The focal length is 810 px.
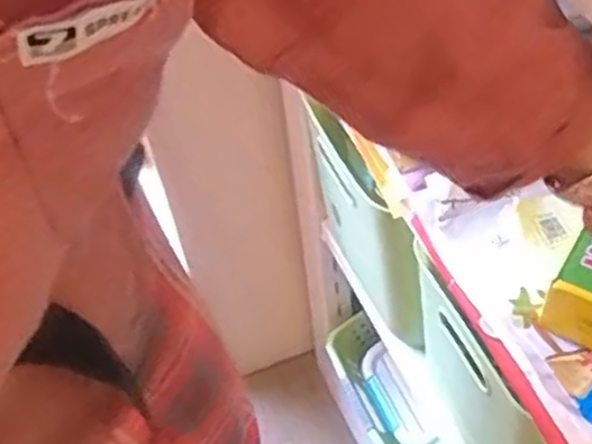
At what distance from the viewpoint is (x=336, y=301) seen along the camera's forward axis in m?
1.02

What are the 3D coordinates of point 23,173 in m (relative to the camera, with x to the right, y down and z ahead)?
(-0.070, -0.011, 0.250)

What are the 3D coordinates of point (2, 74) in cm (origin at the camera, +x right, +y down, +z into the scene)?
(-6.6, -3.4, 22.6)

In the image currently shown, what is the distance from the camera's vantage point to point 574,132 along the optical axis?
0.34m

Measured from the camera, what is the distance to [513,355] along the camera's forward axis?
1.584 ft

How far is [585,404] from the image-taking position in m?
0.45

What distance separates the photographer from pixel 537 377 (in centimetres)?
46.8

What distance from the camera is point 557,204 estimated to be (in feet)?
1.82

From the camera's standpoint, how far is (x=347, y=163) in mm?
688

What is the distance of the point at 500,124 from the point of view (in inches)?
13.58

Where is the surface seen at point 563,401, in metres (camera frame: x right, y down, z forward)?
(0.161, 0.107, 0.456)

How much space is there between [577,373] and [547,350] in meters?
0.03

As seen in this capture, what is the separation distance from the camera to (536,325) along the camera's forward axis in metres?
0.50

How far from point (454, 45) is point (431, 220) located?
0.787ft
